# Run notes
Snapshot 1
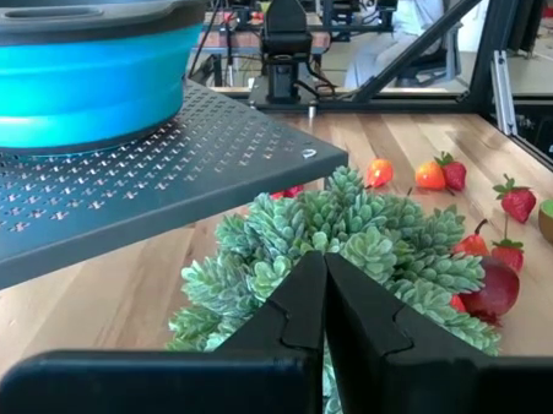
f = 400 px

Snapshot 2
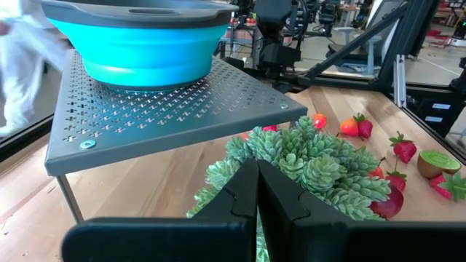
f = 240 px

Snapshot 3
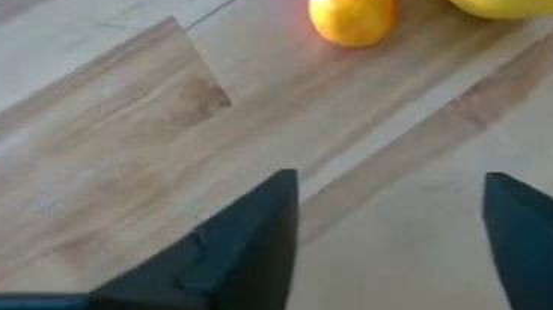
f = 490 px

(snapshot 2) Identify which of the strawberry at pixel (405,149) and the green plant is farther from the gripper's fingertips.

strawberry

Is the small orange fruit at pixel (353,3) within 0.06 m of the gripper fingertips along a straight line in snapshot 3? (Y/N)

N

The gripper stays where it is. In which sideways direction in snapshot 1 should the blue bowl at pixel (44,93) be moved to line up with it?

right

